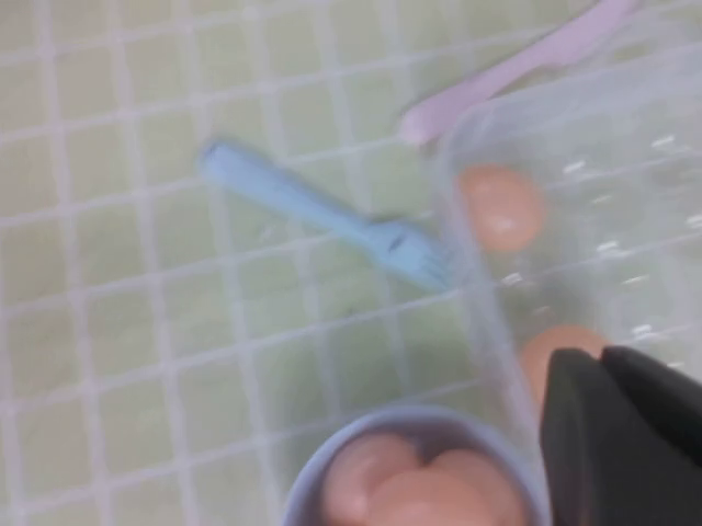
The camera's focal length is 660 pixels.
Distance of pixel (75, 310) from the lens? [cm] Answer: About 36.2 cm.
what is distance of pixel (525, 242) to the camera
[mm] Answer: About 352 mm.
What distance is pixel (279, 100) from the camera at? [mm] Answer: About 398 mm.
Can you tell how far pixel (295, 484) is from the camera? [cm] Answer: About 31.5 cm.
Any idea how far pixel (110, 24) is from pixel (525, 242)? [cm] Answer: About 28.0 cm.
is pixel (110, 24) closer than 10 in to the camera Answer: No.
